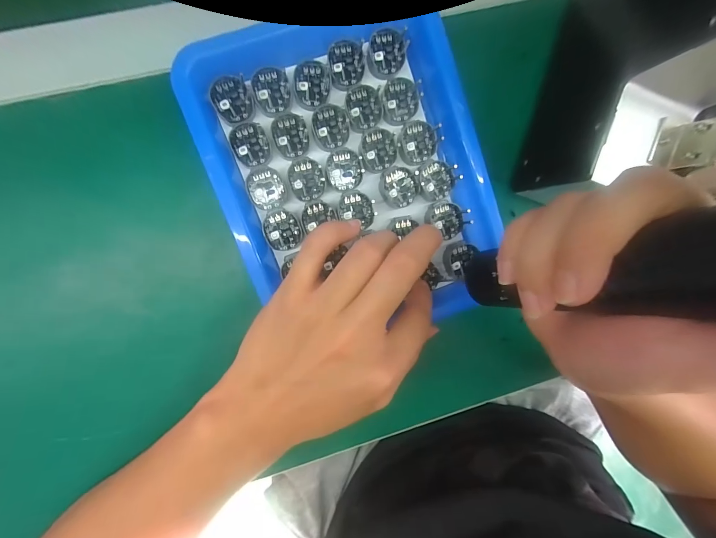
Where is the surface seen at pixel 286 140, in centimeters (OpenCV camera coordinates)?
(-4.7, -8.5, 22.5)

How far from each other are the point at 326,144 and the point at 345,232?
0.075 metres

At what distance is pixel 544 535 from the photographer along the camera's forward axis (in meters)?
0.243

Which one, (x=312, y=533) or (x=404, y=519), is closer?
(x=404, y=519)

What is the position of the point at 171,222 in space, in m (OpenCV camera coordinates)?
(-0.127, -0.032, 0.232)

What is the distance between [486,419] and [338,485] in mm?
173

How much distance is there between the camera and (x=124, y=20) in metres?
0.248

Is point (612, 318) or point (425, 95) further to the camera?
point (425, 95)

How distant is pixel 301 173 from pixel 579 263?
0.170 metres

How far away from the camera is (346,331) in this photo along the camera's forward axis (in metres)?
0.166

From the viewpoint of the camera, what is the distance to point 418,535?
26.2 centimetres

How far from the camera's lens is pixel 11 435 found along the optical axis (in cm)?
23.9

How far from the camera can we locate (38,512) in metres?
0.251

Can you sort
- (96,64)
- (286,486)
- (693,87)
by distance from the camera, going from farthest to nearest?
(286,486) → (96,64) → (693,87)

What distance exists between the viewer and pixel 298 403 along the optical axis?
0.187m

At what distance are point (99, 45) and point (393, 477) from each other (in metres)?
0.432

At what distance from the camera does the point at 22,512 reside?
25.0 cm

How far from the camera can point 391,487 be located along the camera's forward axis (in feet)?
1.040

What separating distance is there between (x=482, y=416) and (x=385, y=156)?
0.834 ft

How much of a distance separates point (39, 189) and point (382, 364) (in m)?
0.256

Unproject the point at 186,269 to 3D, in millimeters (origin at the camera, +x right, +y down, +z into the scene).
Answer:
(-119, 0, 237)

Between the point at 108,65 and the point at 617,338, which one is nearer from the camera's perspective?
the point at 617,338

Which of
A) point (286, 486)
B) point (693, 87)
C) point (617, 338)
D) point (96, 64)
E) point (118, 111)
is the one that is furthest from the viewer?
point (286, 486)
